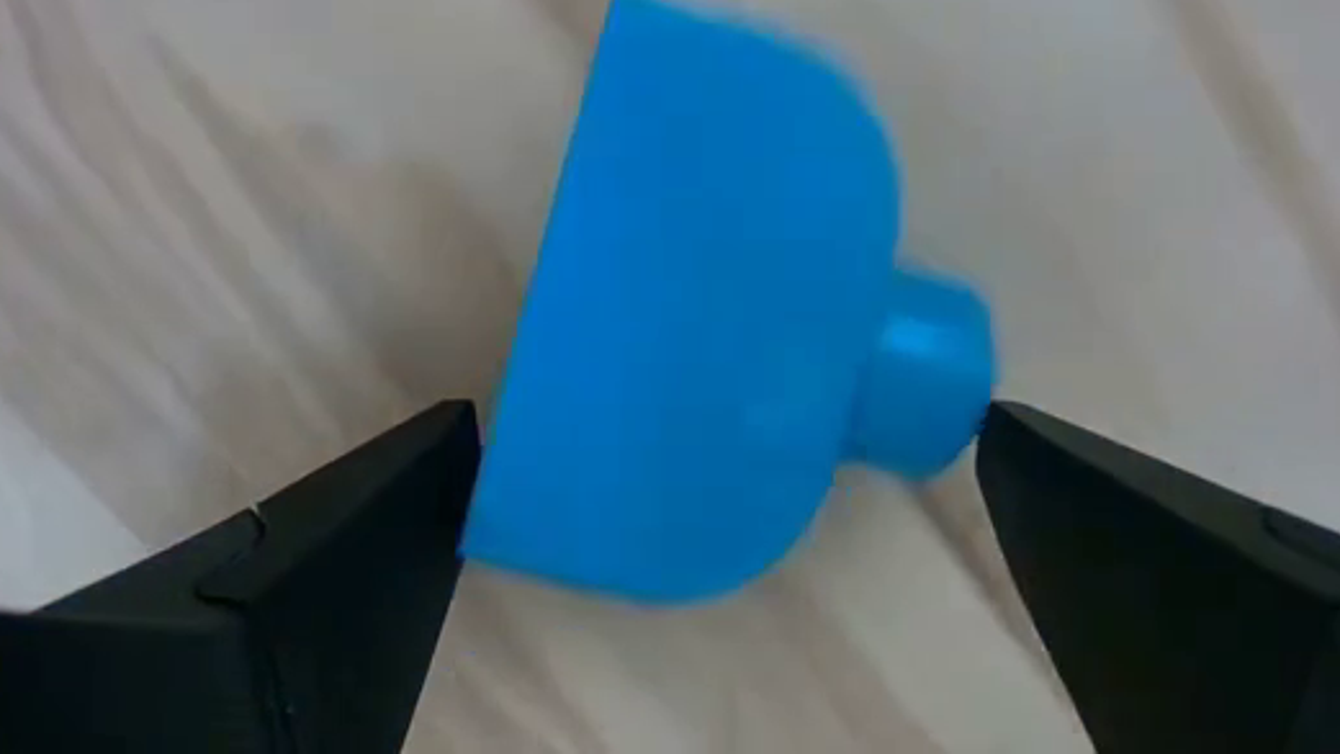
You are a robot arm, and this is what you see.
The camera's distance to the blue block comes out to 8.8 cm.
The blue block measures 5.3 cm across.
